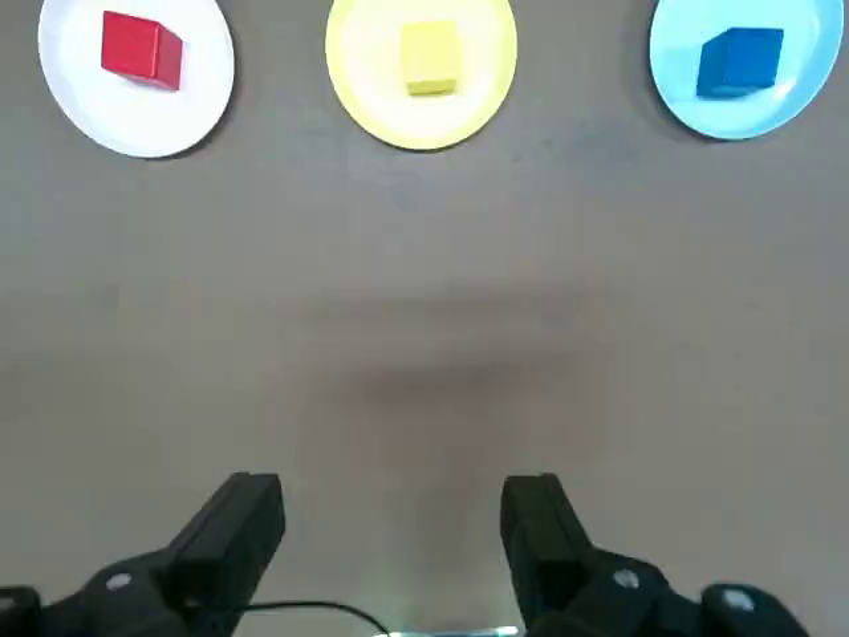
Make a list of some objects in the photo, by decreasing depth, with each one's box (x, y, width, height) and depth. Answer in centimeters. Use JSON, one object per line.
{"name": "white plate", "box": [38, 0, 197, 158], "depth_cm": 51.2}
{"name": "light blue plate", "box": [650, 0, 194, 139], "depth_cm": 50.4}
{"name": "yellow plate", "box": [325, 0, 192, 150], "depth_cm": 50.0}
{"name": "blue cube", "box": [696, 28, 88, 72], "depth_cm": 46.7}
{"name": "red cube", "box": [101, 11, 82, 79], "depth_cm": 46.0}
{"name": "yellow cube", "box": [401, 21, 59, 75], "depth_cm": 45.5}

